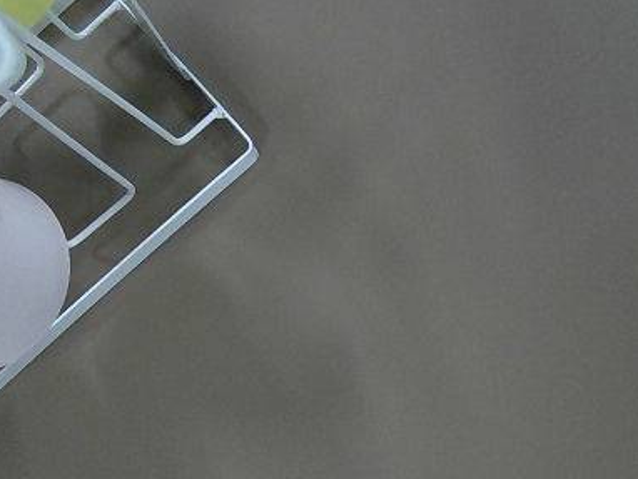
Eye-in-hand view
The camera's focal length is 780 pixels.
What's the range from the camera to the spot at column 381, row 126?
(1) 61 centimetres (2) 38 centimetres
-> (2)
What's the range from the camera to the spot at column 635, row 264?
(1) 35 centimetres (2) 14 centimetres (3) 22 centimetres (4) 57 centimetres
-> (1)
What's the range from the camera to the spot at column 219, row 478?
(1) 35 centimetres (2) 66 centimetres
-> (1)
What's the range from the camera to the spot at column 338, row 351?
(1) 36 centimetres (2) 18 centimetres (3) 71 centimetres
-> (1)
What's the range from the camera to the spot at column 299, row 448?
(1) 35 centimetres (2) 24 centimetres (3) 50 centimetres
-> (1)
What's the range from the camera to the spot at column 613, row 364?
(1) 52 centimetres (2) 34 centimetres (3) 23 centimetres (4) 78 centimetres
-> (2)
